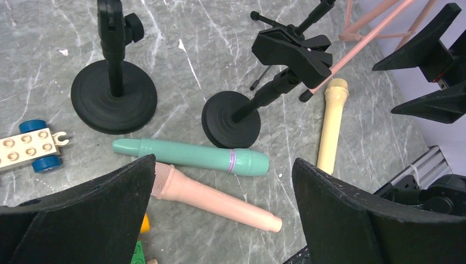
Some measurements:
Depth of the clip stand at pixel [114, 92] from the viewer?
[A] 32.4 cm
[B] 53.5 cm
A
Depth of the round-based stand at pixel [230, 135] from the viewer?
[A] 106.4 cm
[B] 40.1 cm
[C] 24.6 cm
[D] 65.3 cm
B
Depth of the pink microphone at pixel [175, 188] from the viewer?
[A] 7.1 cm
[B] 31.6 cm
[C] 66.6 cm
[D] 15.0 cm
B
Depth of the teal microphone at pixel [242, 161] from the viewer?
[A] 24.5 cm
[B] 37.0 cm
B
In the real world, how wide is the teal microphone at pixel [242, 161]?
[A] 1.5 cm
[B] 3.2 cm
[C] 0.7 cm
B
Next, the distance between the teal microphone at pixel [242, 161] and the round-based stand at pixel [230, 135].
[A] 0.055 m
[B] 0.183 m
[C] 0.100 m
A
